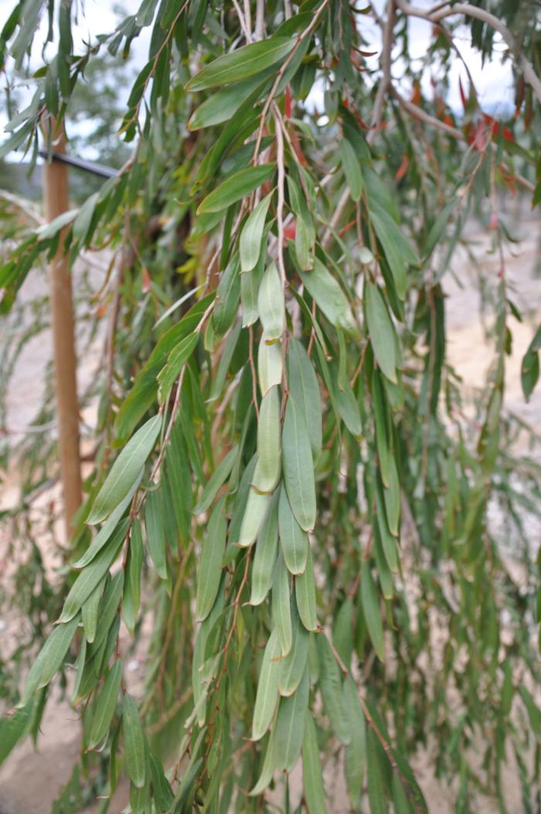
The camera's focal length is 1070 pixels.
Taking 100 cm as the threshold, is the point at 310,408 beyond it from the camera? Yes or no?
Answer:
Yes.
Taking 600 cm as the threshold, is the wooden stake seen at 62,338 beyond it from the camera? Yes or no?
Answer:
No.
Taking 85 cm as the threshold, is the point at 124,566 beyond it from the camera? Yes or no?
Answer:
Yes.
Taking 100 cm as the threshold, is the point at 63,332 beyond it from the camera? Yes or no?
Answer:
Yes.
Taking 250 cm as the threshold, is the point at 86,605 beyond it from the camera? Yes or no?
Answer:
No.
